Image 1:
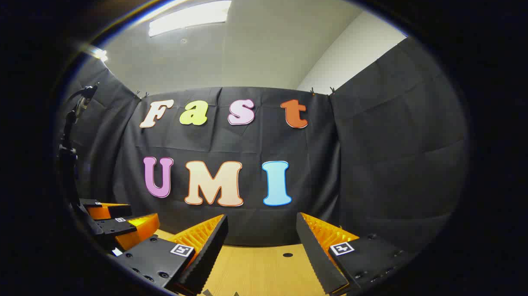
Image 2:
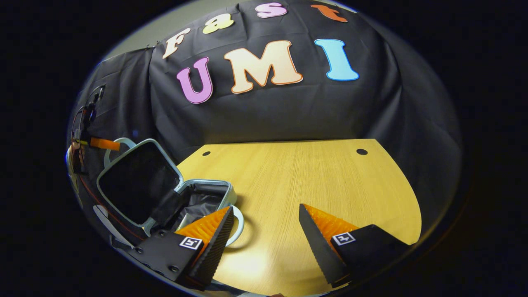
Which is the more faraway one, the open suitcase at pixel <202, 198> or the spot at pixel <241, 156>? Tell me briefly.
The spot at pixel <241, 156>, by depth.

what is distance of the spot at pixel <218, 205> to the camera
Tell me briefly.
Maybe 385 mm.

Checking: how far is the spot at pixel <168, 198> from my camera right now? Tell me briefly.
Looks like 355 mm.

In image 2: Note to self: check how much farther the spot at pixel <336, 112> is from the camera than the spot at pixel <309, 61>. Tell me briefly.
Just about 103 mm.

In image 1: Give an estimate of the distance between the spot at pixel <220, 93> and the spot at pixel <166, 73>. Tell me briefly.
Close to 1900 mm.

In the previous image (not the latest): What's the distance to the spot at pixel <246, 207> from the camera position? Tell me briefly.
About 711 mm.

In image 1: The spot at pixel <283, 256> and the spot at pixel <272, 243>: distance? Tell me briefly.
Somewhere around 129 mm.

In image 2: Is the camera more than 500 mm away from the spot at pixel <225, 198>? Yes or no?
no

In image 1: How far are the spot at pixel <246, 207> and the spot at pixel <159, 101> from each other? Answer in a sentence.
My estimate is 1192 mm.

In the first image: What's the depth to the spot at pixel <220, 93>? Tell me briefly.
Approximately 983 mm.

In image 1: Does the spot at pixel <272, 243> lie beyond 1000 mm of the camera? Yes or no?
no

